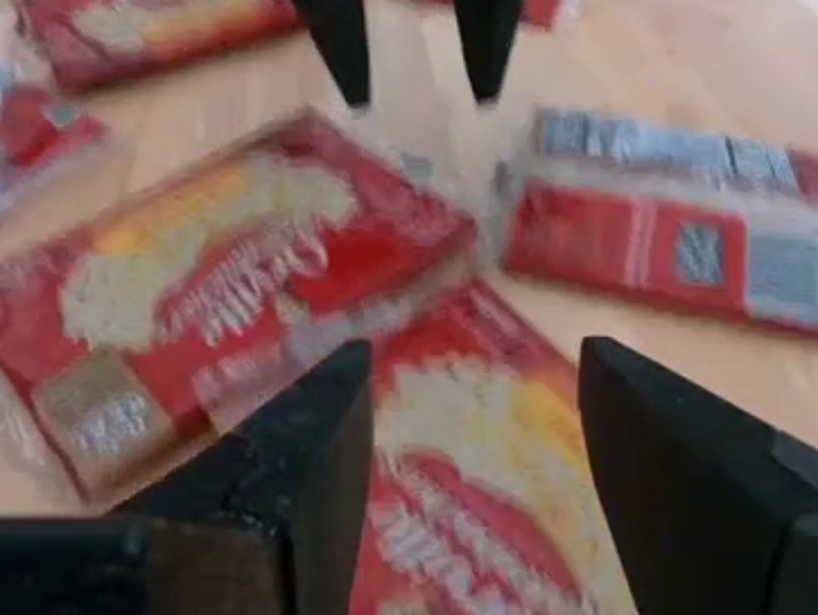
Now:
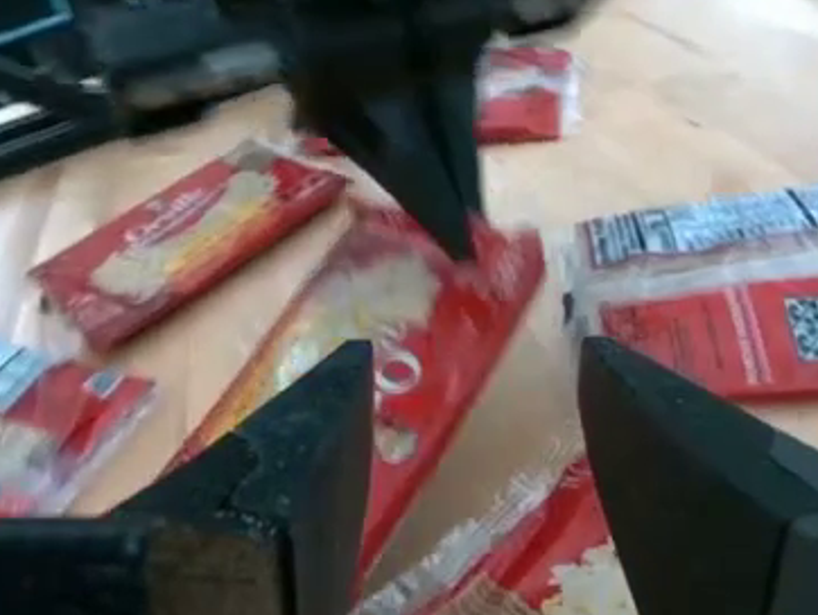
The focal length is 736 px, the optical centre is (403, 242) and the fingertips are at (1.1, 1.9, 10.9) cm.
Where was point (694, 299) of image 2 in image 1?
[608, 201]
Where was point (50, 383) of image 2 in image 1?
[11, 100]
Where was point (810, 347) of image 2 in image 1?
[686, 265]
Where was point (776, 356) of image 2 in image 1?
[656, 264]
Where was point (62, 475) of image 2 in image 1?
[6, 183]
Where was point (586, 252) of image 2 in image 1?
[534, 136]
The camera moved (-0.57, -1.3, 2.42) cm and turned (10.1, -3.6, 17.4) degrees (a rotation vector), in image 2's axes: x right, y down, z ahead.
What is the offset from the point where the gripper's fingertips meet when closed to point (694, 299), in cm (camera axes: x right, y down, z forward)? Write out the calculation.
Match in image 1: (608, 201)
Lens distortion: small
Corrected for the turn = (608, 201) rotated by (-10.1, 3.6, -17.4) degrees = (655, 262)
Parallax in x = 655 - 694 = -39 px
Pixels from centre = 655 - 403 = 252 px
Depth = (focal length * move right - pixels from centre * move ahead) / parallax = (736 * (-0.57) - 252 * 2.42) / (-39) = (-419.52 - 609.84) / (-39) = -1029.36 / (-39) = 26.4 cm
Right of the camera = (x - centre x) * depth / focal length = (694 - 403) * 26.4 / 736 = 10.4 cm
Down from the camera = (y - centre y) * depth / focal length = (299 - 242) * 26.4 / 736 = 2.0 cm
Offset = (right, down, depth) - fingertips = (10.4, 2.0, 26.4) - (1.1, 1.9, 10.9) = (9.3, 0.1, 15.5) cm
Would the fingertips close on that exact spot? no
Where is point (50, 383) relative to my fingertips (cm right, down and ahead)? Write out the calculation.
Match in image 1: (11, 100)
Lens distortion: small
Corrected for the turn = (11, 100) rotated by (-10.1, 3.6, -17.4) degrees = (65, 344)
Parallax in y = 344 - 383 = -39 px
Pixels from centre = 344 - 242 = 102 px
Depth = (focal length * move down - pixels from centre * move ahead) / parallax = (736 * (-1.3) - 102 * 2.42) / (-39) = (-956.8 - 246.84) / (-39) = -1203.64 / (-39) = 30.9 cm
Right of the camera = (x - centre x) * depth / focal length = (50 - 403) * 30.9 / 736 = -14.8 cm
Down from the camera = (y - centre y) * depth / focal length = (383 - 242) * 30.9 / 736 = 5.9 cm
Offset = (right, down, depth) - fingertips = (-14.8, 5.9, 30.9) - (1.1, 1.9, 10.9) = (-15.9, 4.0, 20.0) cm
Would the fingertips close on that exact spot? no
